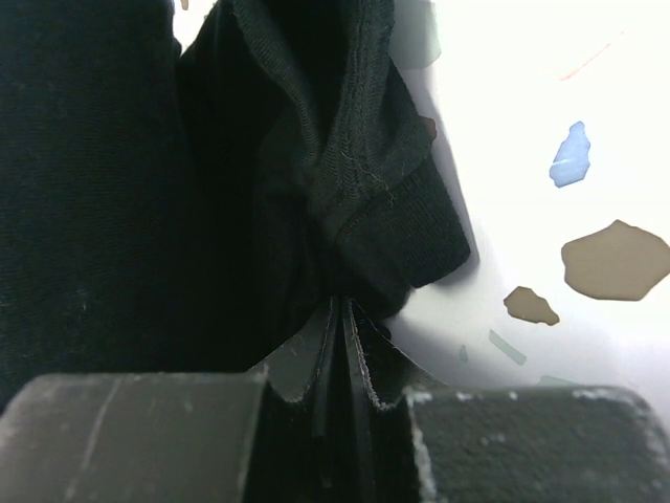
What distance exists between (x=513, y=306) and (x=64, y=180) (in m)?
0.101

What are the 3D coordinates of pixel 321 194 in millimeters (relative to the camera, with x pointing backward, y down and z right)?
(-113, -17, -6)

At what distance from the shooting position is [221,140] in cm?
14.5

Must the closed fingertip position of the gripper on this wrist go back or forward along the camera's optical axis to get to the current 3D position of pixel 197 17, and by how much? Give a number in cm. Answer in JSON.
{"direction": "forward", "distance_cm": 4.2}

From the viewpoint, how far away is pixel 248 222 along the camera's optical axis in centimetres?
14.3

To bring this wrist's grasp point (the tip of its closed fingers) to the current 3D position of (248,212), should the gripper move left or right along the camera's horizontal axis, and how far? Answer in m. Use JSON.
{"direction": "left", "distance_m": 0.031}

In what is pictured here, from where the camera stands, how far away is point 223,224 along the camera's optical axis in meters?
0.148

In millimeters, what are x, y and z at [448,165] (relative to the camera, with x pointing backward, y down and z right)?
(-97, -22, 25)

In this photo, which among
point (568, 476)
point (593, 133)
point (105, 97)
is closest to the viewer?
point (568, 476)

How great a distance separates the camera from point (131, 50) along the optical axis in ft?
0.325

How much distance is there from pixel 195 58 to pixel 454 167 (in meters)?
0.108

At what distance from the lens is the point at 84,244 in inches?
3.52

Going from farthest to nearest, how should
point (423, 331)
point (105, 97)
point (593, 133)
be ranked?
1. point (423, 331)
2. point (105, 97)
3. point (593, 133)

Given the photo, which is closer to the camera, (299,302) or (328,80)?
(328,80)

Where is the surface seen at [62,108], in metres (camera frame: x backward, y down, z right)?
(-0.084, -0.031, -0.058)

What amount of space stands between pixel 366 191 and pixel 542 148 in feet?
0.129

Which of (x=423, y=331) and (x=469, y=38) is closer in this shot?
(x=469, y=38)

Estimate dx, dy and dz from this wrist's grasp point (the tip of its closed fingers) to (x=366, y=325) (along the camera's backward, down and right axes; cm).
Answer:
(3.6, 0.1, 0.8)

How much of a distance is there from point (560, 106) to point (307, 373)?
68 millimetres

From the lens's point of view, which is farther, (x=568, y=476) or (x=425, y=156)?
(x=425, y=156)

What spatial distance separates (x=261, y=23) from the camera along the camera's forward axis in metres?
0.101

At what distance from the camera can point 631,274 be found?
71mm

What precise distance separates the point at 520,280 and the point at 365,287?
0.154 feet

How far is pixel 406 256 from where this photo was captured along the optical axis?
0.336 ft

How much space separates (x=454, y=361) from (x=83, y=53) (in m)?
0.116

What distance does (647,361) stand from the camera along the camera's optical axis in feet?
0.240

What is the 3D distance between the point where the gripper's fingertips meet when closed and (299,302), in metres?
0.018
